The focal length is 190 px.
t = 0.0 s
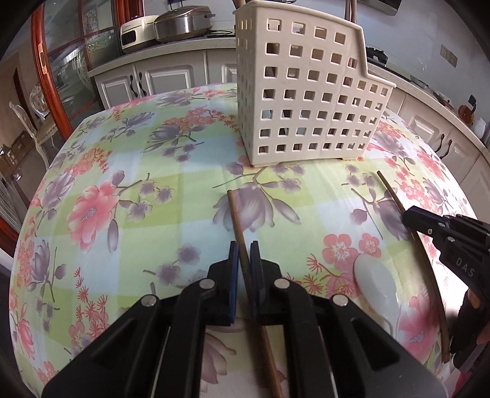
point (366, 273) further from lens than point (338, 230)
no
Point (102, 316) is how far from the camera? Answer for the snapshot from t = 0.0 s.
9.4 cm
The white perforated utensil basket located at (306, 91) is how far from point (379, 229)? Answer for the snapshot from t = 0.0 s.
13.8 cm
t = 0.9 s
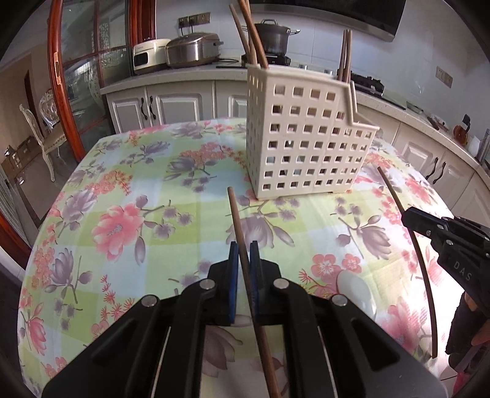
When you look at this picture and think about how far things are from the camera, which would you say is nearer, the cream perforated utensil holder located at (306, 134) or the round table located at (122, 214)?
the cream perforated utensil holder
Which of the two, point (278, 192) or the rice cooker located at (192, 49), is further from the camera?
the rice cooker located at (192, 49)
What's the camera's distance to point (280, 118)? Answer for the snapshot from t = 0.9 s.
15.4 cm
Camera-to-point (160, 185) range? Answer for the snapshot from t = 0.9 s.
24.7 cm
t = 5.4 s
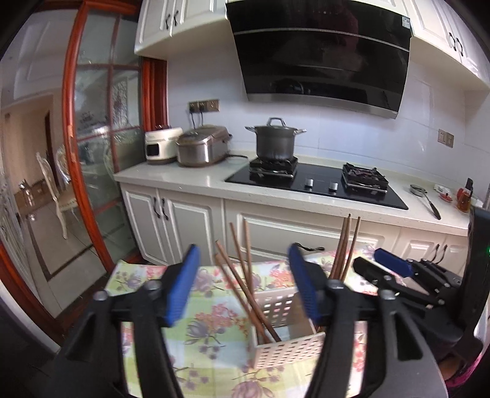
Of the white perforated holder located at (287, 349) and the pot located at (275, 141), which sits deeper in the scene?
the pot
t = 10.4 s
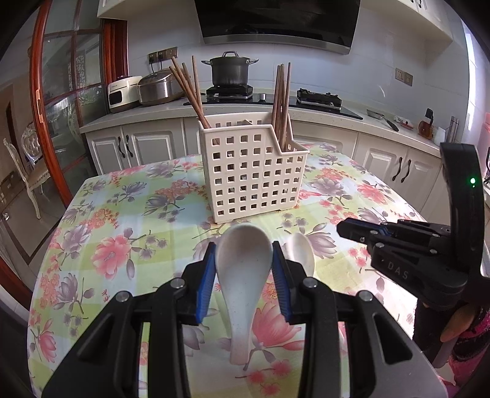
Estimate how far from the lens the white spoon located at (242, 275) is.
11.1 cm
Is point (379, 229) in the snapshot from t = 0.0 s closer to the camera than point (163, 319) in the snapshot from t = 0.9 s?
no
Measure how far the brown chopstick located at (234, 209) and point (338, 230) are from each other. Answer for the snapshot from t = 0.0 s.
9.1 cm
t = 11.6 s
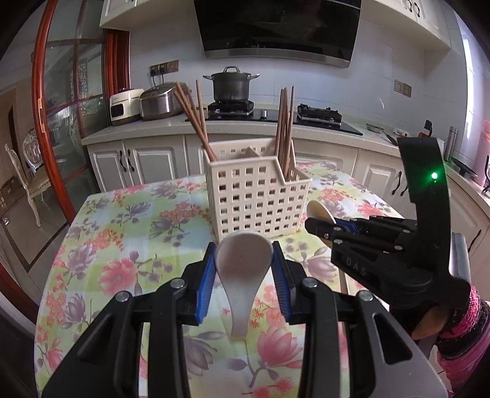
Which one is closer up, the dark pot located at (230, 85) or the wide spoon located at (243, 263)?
the wide spoon
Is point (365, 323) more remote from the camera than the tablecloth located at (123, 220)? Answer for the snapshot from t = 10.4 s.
no
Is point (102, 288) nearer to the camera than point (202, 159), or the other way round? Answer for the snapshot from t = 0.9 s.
point (102, 288)
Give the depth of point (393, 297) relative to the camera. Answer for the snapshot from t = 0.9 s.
13.5 cm
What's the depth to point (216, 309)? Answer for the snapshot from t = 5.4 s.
35.5 cm
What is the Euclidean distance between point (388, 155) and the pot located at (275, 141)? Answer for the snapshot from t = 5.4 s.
78.1 cm
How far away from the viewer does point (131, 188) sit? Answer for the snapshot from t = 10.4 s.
37.0 cm
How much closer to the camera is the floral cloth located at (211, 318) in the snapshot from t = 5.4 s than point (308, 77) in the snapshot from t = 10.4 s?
65.7 cm
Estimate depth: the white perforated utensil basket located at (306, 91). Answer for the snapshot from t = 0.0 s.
12.6 cm
